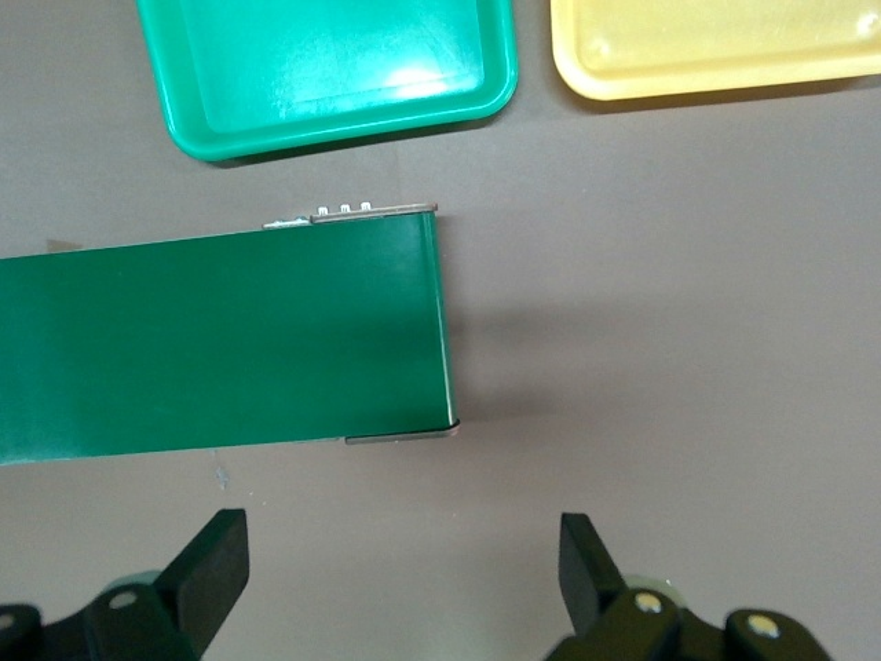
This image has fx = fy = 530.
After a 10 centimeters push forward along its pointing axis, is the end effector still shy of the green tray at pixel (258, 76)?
Yes.
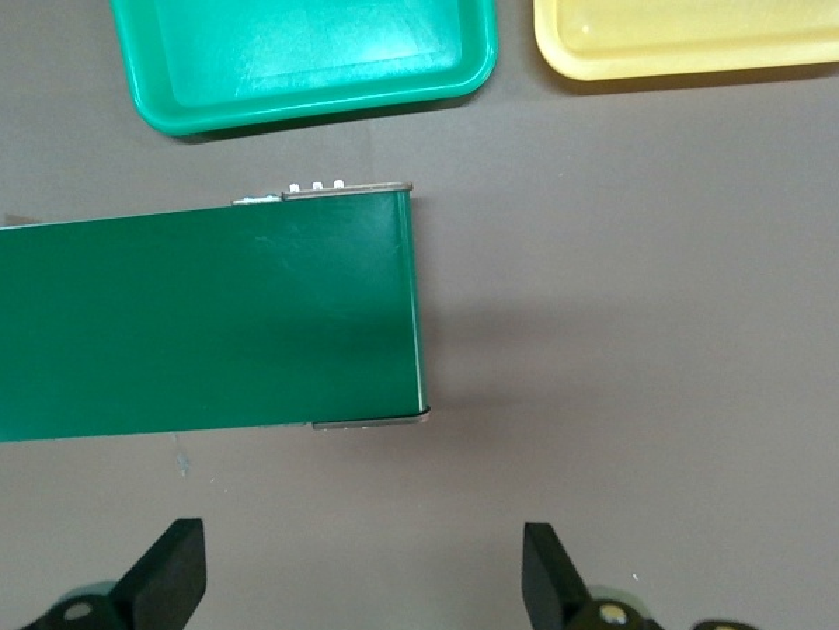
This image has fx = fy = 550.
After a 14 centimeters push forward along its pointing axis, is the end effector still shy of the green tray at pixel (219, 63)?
Yes.
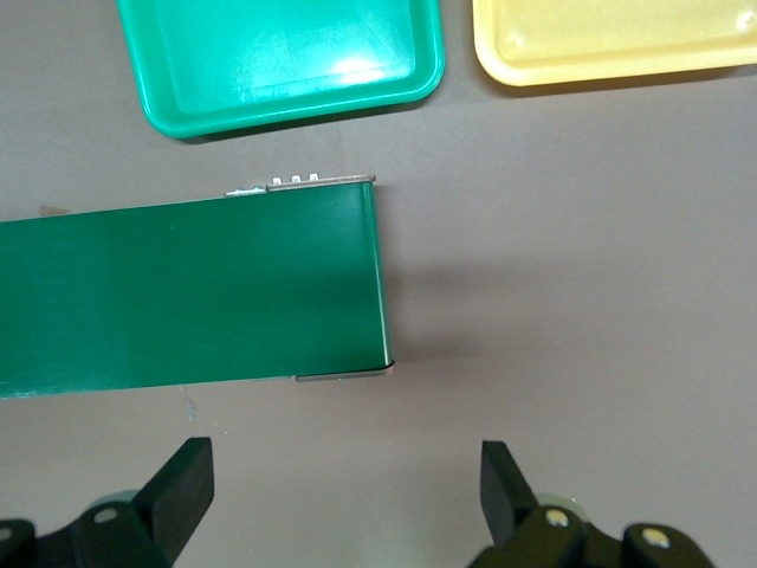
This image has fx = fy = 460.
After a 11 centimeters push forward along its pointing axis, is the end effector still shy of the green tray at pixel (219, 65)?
Yes.
